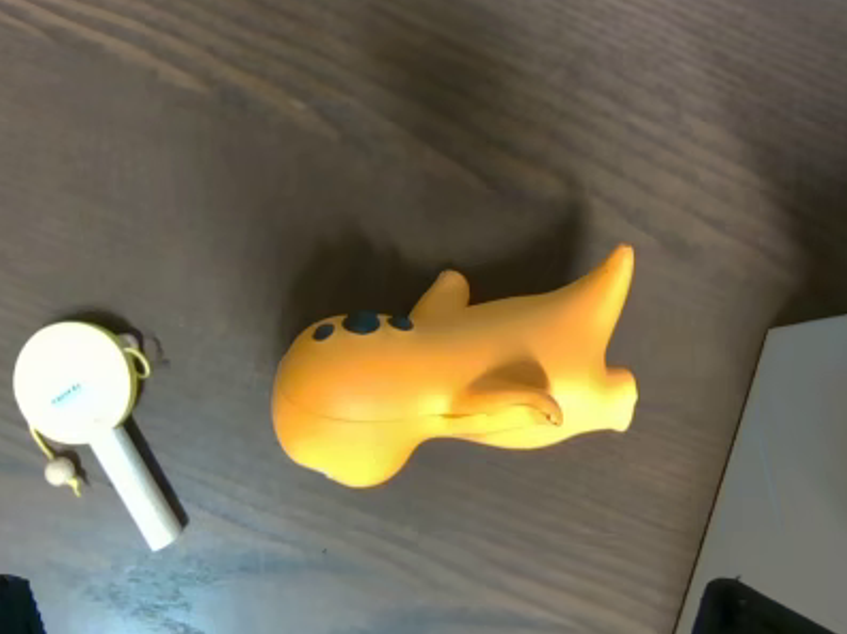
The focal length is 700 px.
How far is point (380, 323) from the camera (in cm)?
25.3
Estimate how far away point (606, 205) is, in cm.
32.8
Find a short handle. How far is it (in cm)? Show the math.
Position in the image: (116, 451)
Edge pixels: (107, 436), (169, 543)
Apparent size = sqrt((169 - 107)**2 + (543 - 436)**2) = 124 px
Physical size ~ 5.1 cm
Depth = focal length * physical size / apparent size = 700 * 5.1 / 124 = 28.8 cm
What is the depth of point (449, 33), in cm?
32.5
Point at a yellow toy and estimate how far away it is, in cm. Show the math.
Position in the image: (485, 372)
Edge pixels: (274, 408), (612, 334)
Apparent size = sqrt((612 - 274)**2 + (408 - 334)**2) = 346 px
Physical size ~ 13.1 cm
Depth = focal length * physical size / apparent size = 700 * 13.1 / 346 = 26.5 cm
